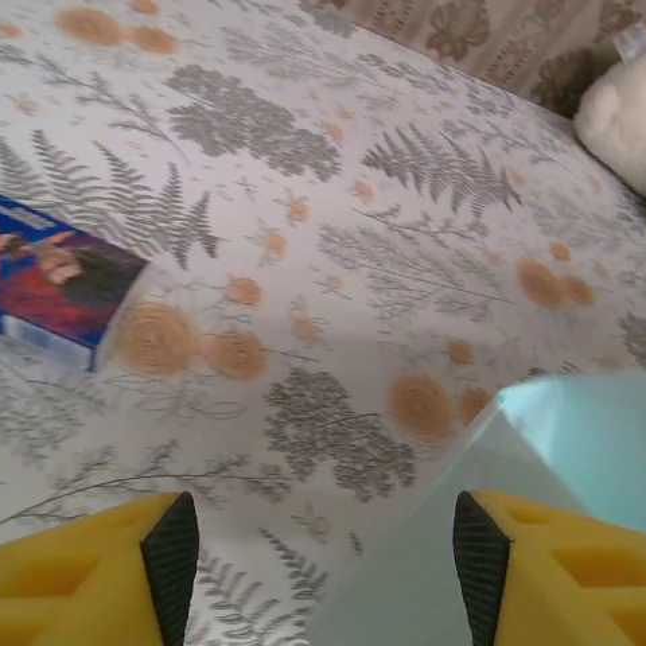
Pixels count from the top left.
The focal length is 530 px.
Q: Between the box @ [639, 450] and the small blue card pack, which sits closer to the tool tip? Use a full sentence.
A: Of the box @ [639, 450] and the small blue card pack, the one closer to the gripper's fingertips is the box.
